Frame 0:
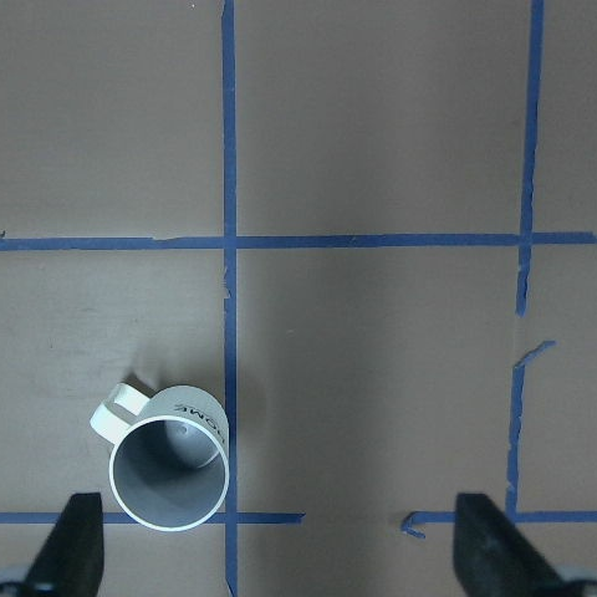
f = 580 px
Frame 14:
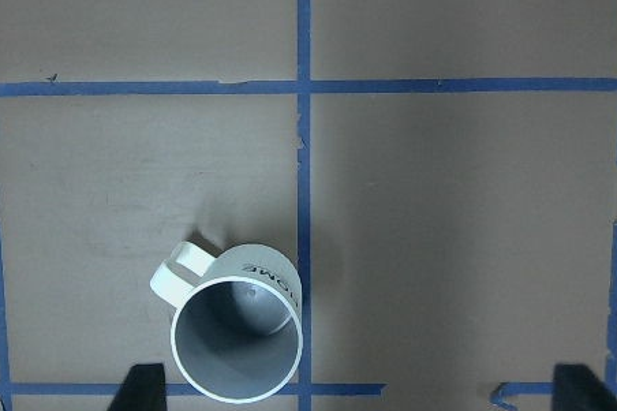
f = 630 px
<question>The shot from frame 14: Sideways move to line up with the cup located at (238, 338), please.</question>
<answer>6.4 cm to the left.</answer>
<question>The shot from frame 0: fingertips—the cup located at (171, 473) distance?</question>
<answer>33.6 cm.</answer>
